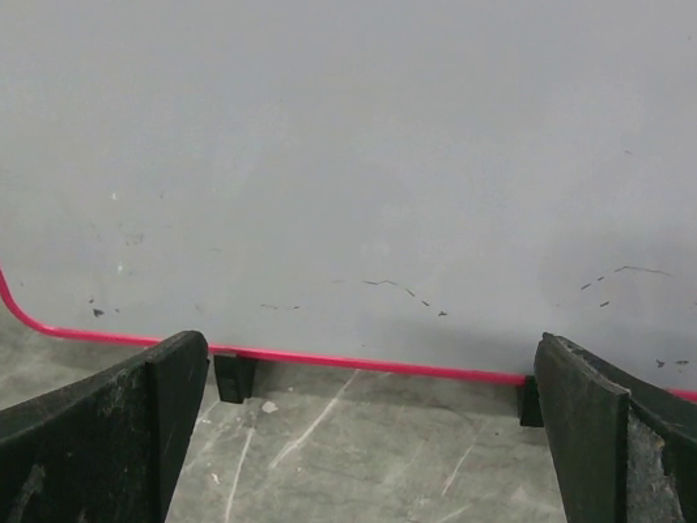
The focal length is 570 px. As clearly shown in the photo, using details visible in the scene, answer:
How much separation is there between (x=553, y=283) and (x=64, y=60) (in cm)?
22.6

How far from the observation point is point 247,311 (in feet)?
0.95

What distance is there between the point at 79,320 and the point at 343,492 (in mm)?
169

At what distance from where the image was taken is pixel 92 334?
31.7 cm

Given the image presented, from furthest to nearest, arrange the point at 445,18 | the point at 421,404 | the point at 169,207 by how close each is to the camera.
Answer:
the point at 421,404 > the point at 169,207 > the point at 445,18

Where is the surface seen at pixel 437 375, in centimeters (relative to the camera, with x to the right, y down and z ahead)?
(4.7, 6.0, 29.3)

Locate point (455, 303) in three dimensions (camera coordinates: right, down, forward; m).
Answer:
(0.051, 0.020, 0.266)

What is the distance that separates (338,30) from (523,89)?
72 mm

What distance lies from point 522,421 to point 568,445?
0.642ft

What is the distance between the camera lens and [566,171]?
0.22 m

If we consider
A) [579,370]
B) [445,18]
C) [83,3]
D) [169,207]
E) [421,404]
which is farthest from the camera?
[421,404]

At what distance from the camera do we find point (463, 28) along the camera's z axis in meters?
0.20

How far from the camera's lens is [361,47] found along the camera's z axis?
21.3 centimetres

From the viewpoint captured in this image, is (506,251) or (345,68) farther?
(506,251)

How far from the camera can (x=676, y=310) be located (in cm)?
24.9

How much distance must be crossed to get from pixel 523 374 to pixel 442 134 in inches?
5.26

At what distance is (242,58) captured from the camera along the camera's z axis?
223 millimetres

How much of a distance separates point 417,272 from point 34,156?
179 millimetres

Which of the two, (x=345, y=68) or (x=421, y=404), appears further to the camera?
(x=421, y=404)

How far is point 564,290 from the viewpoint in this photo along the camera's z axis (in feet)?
0.83

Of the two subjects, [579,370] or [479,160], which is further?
[479,160]

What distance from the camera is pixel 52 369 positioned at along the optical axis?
0.34 meters

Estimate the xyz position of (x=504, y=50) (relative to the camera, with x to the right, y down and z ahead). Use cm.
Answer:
(5.7, -7.7, 20.4)
